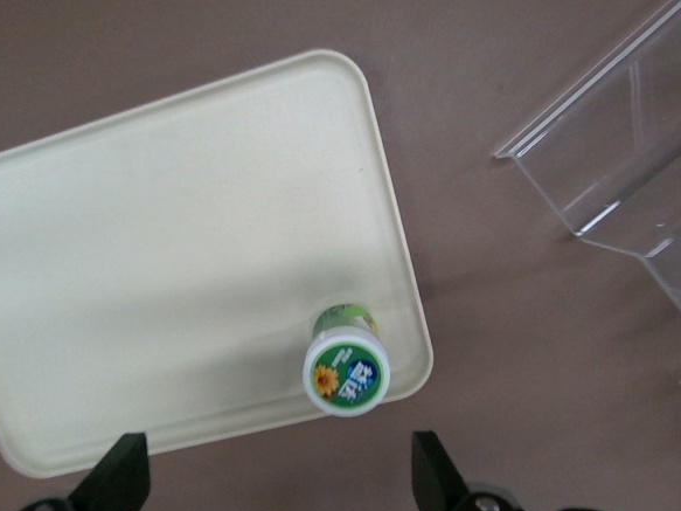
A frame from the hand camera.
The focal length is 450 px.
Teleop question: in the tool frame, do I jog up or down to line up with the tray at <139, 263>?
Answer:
up
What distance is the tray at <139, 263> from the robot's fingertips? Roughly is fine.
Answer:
0.25m
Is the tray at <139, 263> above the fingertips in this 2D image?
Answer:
yes
